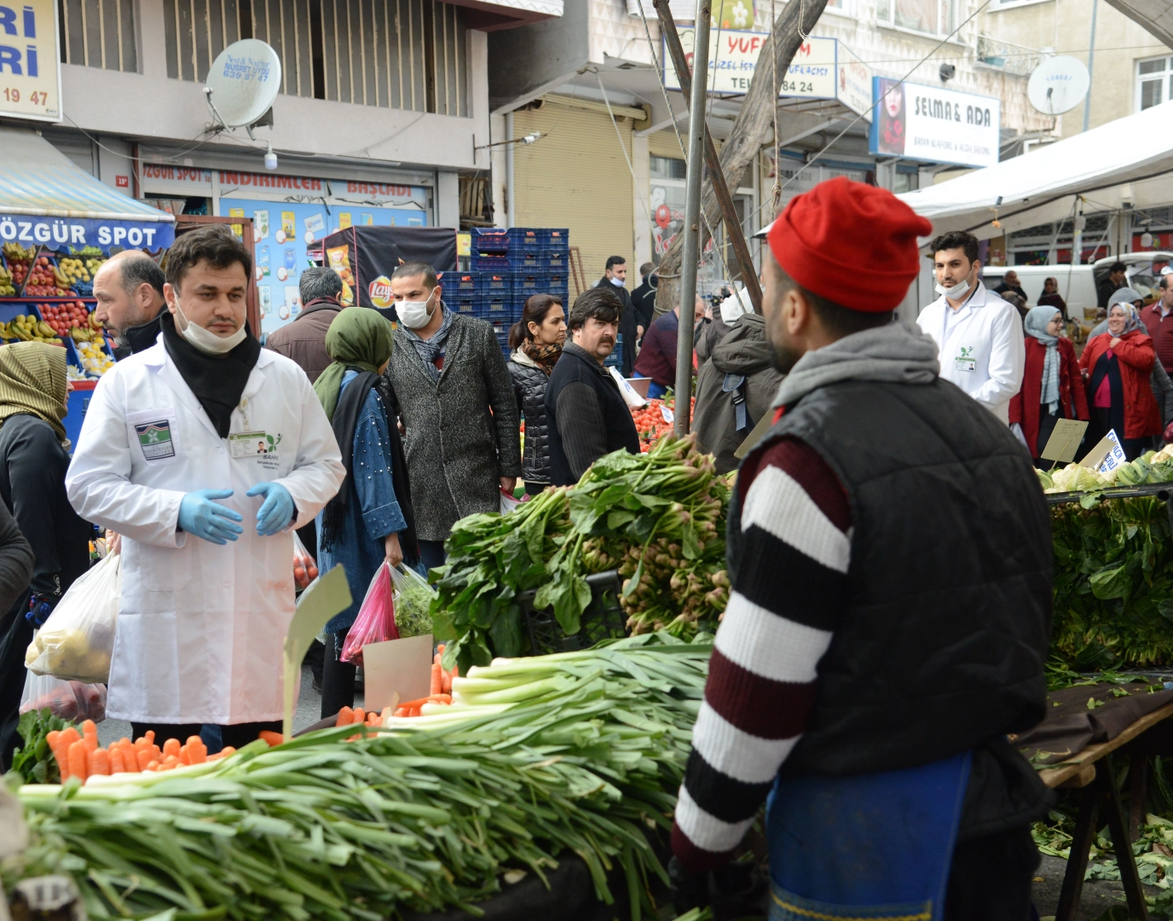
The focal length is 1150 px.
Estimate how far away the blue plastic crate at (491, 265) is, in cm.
1150.8
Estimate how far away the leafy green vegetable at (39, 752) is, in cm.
264.5
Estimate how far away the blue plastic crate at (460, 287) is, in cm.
1125.0
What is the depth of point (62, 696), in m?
4.39
